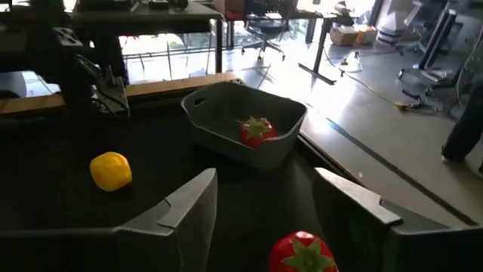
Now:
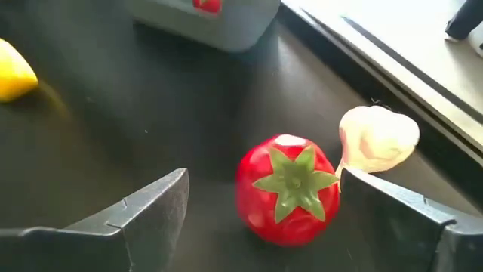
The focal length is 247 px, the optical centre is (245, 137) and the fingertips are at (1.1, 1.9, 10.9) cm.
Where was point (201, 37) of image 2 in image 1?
[242, 158]
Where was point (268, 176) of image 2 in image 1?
[291, 256]
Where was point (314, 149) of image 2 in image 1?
[319, 241]
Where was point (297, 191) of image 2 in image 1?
[310, 268]
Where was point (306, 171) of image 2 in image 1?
[315, 255]
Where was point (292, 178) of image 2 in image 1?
[306, 259]
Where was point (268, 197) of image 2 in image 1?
[291, 270]
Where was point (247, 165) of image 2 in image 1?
[277, 249]
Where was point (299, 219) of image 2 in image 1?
out of view
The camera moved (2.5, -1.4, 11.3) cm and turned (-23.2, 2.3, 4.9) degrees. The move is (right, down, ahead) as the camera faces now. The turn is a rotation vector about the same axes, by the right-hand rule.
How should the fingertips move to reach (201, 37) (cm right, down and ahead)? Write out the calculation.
Same point in image 1: (242, 158)
Lens distortion: small
Corrected for the turn = (242, 158) rotated by (23.2, -2.3, -4.9) degrees = (229, 56)
Disparity in x = 229 - 201 = 28 px
Pixels from centre = 229 - 245 = -16 px
Depth = (focal length · move right - pixels from centre · move ahead) / disparity = (247 · 2.5 - (-16) · 11.3) / 28 = (617.5 - (-180.8)) / 28 = 798.3 / 28 = 28.5 cm
Right of the camera = (x - centre x) · depth / focal length = (201 - 245) · 28.5 / 247 = -5.1 cm
Down from the camera = (y - centre y) · depth / focal length = (37 - 137) · 28.5 / 247 = -11.5 cm
Offset = (right, down, depth) - fingertips = (-5.1, -11.5, 28.5) - (1.1, 1.9, 10.9) = (-6.2, -13.4, 17.6) cm
Between the fingers? no
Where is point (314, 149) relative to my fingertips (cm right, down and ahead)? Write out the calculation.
Same point in image 1: (319, 241)
Lens distortion: small, but there's too little parallax to triangulate reliably
Depth by eye ≈ 14.5 cm
Right of the camera = (x - centre x) · depth / focal length = (314 - 245) · 14.5 / 247 = 4.1 cm
Down from the camera = (y - centre y) · depth / focal length = (149 - 137) · 14.5 / 247 = 0.7 cm
Offset = (right, down, depth) - fingertips = (4.1, 0.7, 14.5) - (1.1, 1.9, 10.9) = (3.0, -1.2, 3.6) cm
Between the fingers? no
